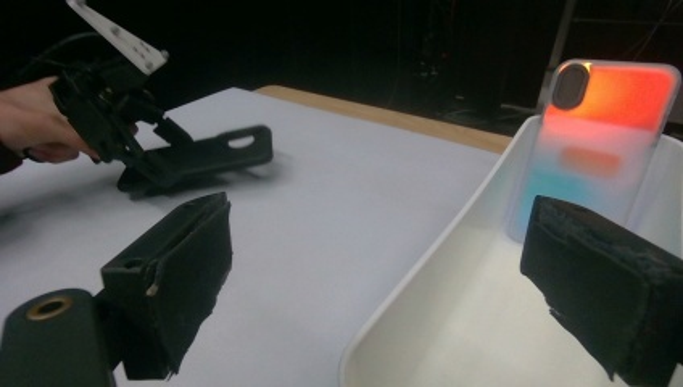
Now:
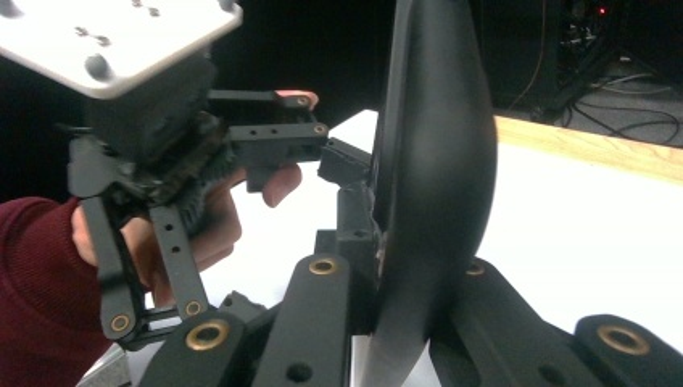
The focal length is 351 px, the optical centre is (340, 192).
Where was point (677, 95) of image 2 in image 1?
[490, 128]
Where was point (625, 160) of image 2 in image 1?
[437, 134]
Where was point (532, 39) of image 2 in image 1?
[391, 65]
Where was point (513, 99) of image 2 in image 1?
hidden
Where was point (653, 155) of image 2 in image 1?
[455, 131]
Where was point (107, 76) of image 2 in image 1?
out of view
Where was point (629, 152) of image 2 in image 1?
[440, 129]
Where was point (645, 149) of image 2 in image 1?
[450, 127]
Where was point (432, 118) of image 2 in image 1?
moved
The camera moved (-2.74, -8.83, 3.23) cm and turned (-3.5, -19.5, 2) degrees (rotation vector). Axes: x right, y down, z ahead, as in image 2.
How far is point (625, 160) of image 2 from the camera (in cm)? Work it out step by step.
Same point in image 1: (437, 134)
Lens distortion: small
With the camera's turn undone = (437, 134) rotated by (3.5, 19.5, -2) degrees = (585, 93)
Shift in y = 93 − 160 = -67 px
Pixels from centre = 93 − 192 = -99 px
Depth = (focal length × move down − pixels from centre × move ahead) ÷ shift = (351 × (-8.83) − (-99) × 3.23) ÷ (-67) = (-3099.33 − (-319.77)) ÷ (-67) = -2779.56 ÷ (-67) = 41.5 cm
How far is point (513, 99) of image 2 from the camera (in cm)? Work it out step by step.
Same point in image 1: hidden, so can't triangulate
Depth by eye ≈ 149.6 cm
